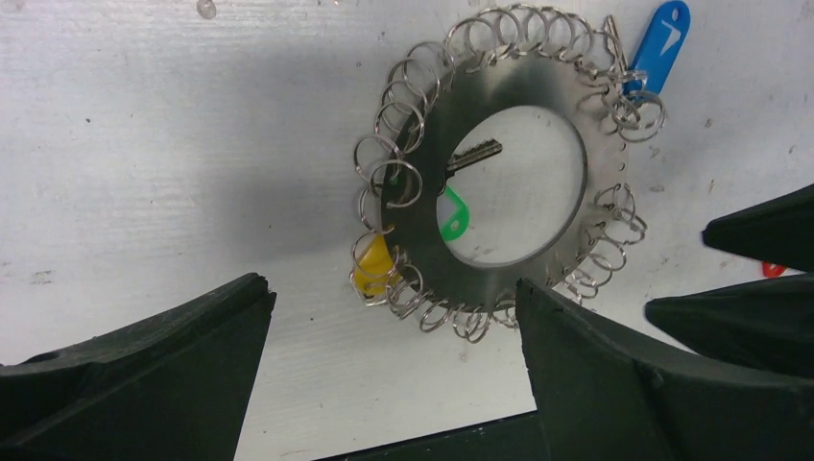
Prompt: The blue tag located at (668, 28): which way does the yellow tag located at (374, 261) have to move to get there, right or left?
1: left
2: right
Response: 2

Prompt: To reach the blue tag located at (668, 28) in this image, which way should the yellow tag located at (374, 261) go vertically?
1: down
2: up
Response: 2

